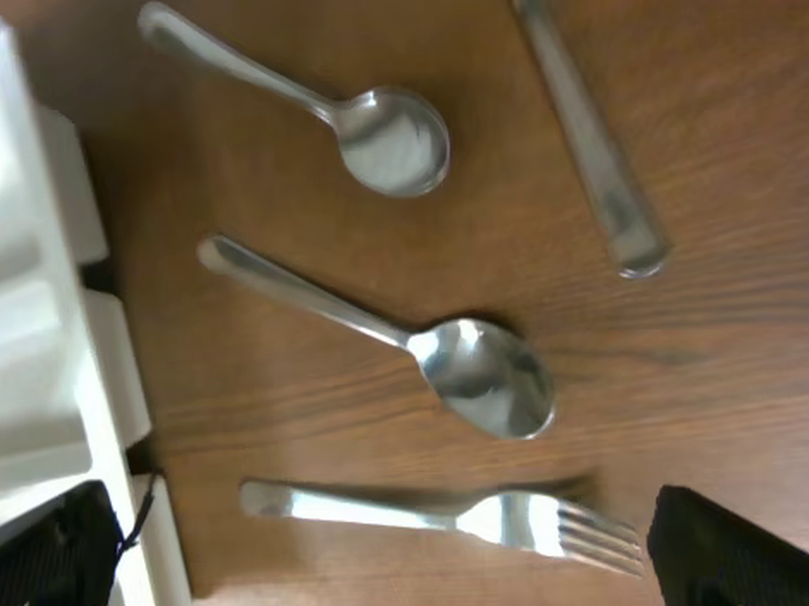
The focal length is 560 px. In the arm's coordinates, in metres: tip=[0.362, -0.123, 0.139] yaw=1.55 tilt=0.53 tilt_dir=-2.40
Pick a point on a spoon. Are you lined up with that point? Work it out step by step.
Spoon: at (488, 378)
Going straight down, the gripper lands at: (518, 373)
Gap right in the image ≈ -0.013 m
Gap up in the image ≈ -0.003 m
Image right, in the arm's axes = (cos(yaw), sin(yaw)) = (cos(1.55), sin(1.55)) = (0.021, 1.000)
Image up, in the arm's axes = (-sin(yaw), cos(yaw)) = (-1.000, 0.021)
Move = gap right * image right + gap up * image up = -0.013 * (0.021, 1.000) + (-0.003) * (-1.000, 0.021) = (0.003, -0.013) m
Target = tip + move = (0.362, -0.123) + (0.003, -0.013) = (0.365, -0.136) m
Distance to move = sqrt(0.003^2 + (-0.013)^2) = 0.013 m
Lined up (within 0.02 m)? 0.013 < 0.02, so yes
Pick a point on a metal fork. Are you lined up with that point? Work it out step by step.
Metal fork: at (523, 521)
Going straight down, the gripper lands at: (518, 373)
Gap right in the image ≈ 0.003 m
Gap up in the image ≈ -0.062 m
Image right, in the arm's axes = (cos(yaw), sin(yaw)) = (cos(1.55), sin(1.55)) = (0.021, 1.000)
Image up, in the arm's axes = (-sin(yaw), cos(yaw)) = (-1.000, 0.021)
Move = gap right * image right + gap up * image up = 0.003 * (0.021, 1.000) + (-0.062) * (-1.000, 0.021) = (0.062, 0.002) m
Target = tip + move = (0.362, -0.123) + (0.062, 0.002) = (0.424, -0.121) m
Distance to move = sqrt(0.062^2 + 0.002^2) = 0.062 m
Lined up (within 0.02 m)? 0.062 >= 0.02, so no
